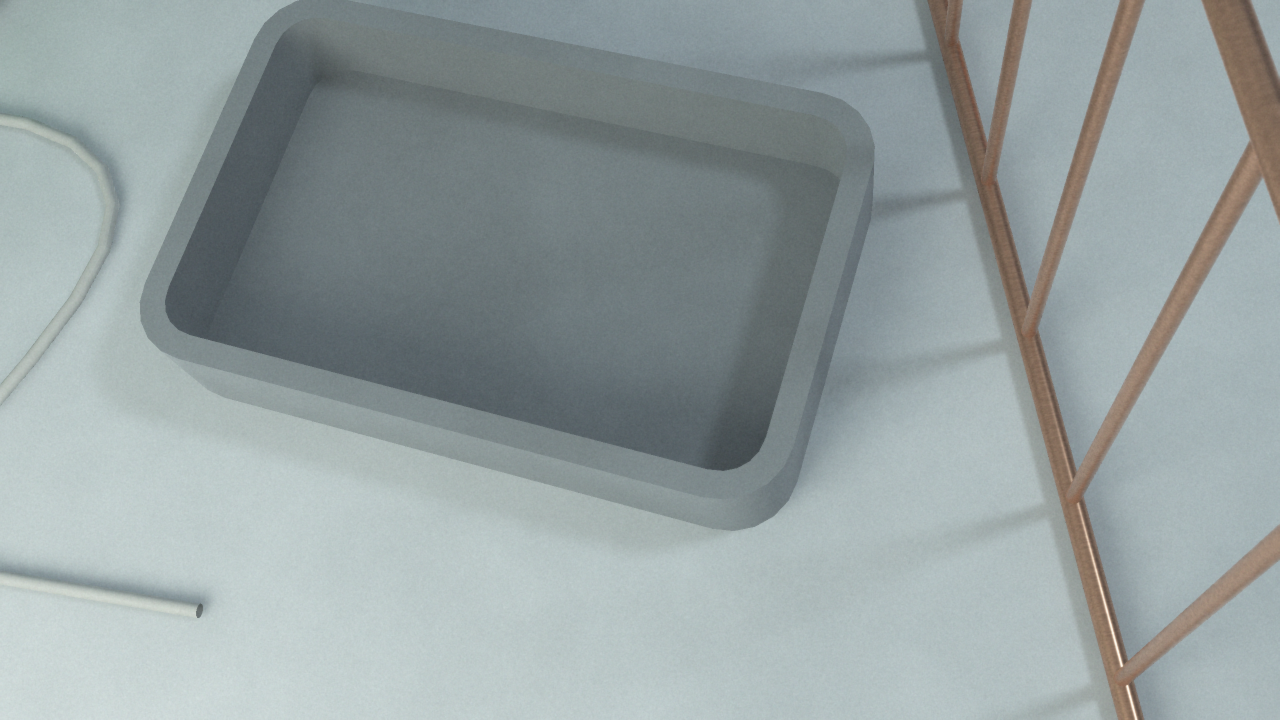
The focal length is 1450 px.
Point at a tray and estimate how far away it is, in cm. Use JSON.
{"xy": [522, 256], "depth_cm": 41.1}
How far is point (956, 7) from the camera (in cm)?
39.5
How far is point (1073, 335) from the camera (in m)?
0.39
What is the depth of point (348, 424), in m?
0.39
